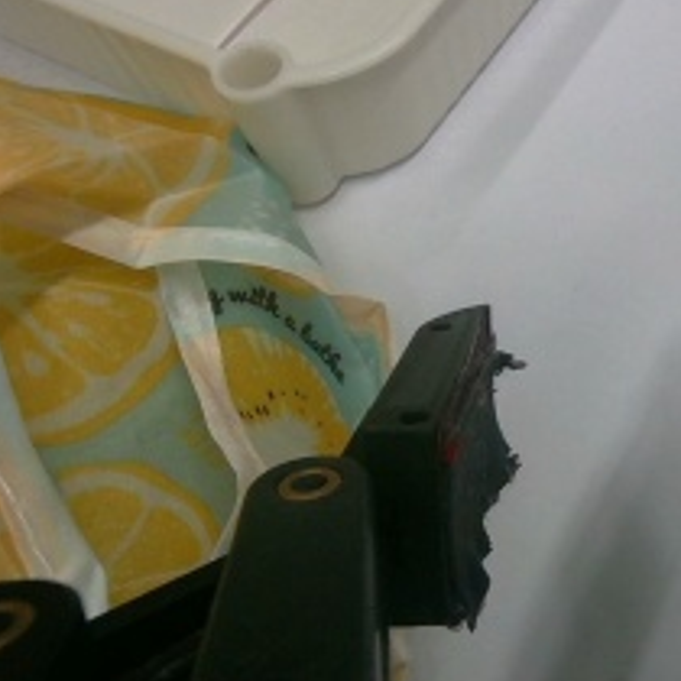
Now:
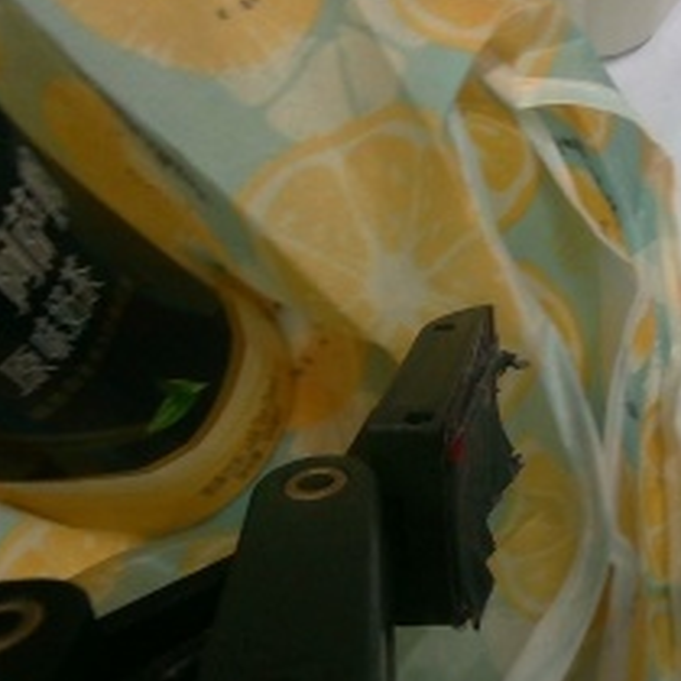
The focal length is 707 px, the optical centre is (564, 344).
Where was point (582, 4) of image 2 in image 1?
[303, 123]
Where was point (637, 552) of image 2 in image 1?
out of view
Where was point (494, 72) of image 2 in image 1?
[86, 230]
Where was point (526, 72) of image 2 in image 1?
[155, 223]
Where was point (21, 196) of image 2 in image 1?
out of view
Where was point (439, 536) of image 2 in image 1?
on the gripper
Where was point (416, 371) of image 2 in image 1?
on the gripper
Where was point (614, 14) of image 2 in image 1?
[354, 130]
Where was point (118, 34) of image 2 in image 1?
out of view
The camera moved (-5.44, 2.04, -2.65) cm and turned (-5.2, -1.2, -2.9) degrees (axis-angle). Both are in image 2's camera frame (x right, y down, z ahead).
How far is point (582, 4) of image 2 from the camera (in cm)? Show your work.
Match in image 1: (303, 123)
Lens distortion: small
Without the rotation = (303, 123) rotated by (5.2, 1.2, 2.9) degrees = (325, 39)
Parallax in x = 325 − 582 = -257 px
Pixels from centre = 325 − 564 = -239 px
Depth = (focal length × move right − pixels from centre × move ahead) ÷ parallax = (707 × (-5.44) − (-239) × (-2.65)) ÷ (-257) = (-3846.08 − 633.35) ÷ (-257) = -4479.43 ÷ (-257) = 17.4 cm
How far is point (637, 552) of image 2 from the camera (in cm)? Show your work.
Match in image 1: out of view, so can't triangulate
Depth ≈ 14.4 cm
